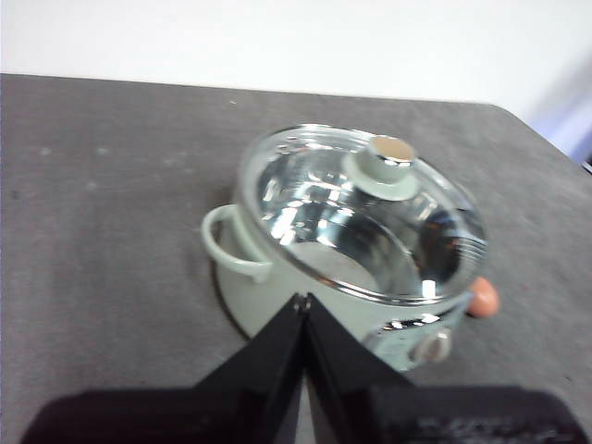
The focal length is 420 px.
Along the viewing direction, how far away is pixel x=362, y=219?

49.0 cm.

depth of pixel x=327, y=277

30.1 cm.

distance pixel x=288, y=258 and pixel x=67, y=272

23.7 cm.

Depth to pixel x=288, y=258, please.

30.8 cm.

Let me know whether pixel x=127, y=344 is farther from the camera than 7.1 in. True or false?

True.

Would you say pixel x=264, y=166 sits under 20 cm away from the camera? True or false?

False.

